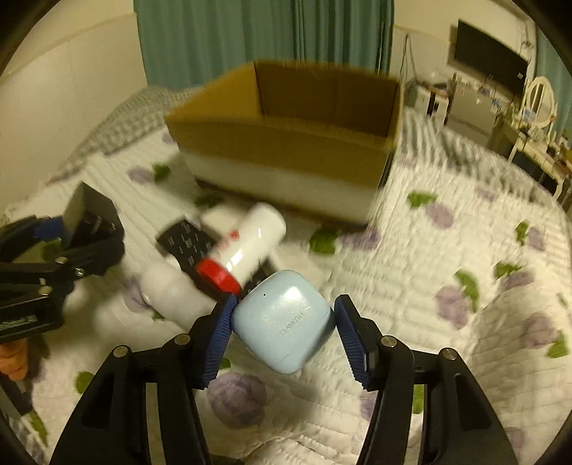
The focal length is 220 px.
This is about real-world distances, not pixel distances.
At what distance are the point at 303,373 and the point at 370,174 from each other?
5.88 inches

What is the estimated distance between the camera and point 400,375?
5.5 centimetres

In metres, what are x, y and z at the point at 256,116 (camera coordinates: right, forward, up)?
(-0.048, 0.328, 0.210)

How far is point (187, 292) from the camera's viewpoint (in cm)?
15.6

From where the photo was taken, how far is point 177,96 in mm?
515

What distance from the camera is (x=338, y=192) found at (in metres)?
0.170

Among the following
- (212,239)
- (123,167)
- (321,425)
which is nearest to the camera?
(321,425)

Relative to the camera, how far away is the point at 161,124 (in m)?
0.330

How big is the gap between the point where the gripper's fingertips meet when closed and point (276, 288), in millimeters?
26

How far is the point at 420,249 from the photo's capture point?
0.609ft

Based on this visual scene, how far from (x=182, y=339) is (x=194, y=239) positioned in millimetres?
137

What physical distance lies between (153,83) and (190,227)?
42.23 inches

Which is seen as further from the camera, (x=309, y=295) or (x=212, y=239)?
(x=212, y=239)

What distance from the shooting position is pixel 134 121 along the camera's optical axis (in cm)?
31.4

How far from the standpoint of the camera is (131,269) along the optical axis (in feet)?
0.605

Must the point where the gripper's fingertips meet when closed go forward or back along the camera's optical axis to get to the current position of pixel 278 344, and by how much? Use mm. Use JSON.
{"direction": "back", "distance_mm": 33}

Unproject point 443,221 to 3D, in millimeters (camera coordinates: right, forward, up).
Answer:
(182, 205, 21)

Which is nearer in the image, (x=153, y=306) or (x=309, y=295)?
(x=309, y=295)

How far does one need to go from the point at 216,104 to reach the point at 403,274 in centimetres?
29.6

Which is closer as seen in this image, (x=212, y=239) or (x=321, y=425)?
(x=321, y=425)

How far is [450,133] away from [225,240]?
1.661ft

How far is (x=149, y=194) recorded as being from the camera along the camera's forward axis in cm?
24.3

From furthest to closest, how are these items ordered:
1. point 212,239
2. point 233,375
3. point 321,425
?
point 212,239, point 233,375, point 321,425

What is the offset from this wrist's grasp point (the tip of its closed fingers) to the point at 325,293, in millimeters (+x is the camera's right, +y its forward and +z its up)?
(31, 46, -7)

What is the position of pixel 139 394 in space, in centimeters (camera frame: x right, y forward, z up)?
(-5.2, 5.2, -5.6)

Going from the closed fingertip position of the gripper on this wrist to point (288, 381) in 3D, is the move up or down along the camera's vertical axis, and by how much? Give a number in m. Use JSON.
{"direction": "down", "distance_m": 0.063}

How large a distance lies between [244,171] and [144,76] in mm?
1002
